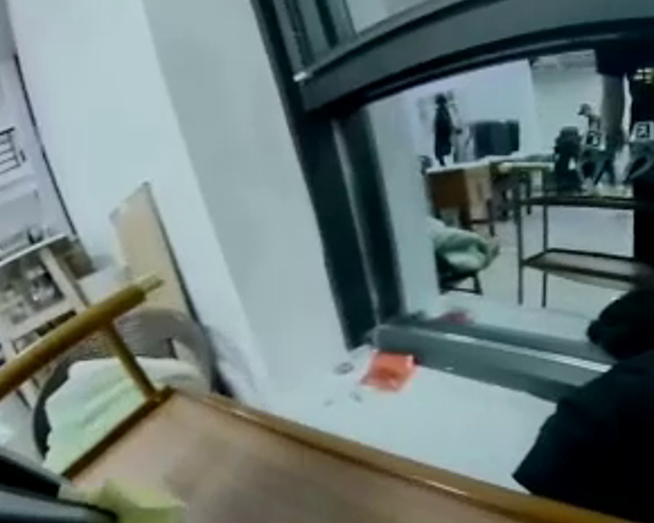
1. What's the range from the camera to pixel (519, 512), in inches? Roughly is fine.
5 in
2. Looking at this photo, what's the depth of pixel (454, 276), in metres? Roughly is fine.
1.37 m
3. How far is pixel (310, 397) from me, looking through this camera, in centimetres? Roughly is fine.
76 cm
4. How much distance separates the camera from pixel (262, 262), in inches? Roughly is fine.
29 in
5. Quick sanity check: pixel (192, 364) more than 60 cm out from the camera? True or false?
true
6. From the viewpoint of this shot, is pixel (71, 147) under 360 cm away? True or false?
true
